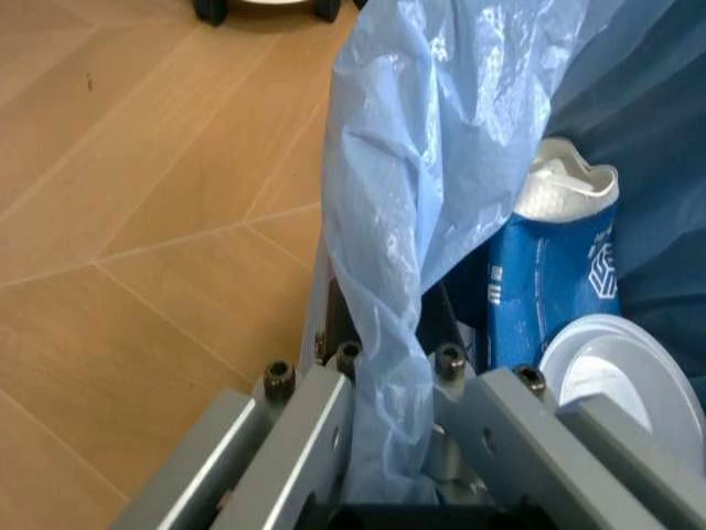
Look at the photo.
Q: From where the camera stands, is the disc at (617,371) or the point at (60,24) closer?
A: The disc at (617,371)
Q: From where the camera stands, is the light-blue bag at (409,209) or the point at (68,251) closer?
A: The light-blue bag at (409,209)
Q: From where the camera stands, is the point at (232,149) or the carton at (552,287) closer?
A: The carton at (552,287)
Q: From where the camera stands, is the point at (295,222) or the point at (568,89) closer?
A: The point at (568,89)
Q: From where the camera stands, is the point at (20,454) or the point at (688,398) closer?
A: The point at (688,398)
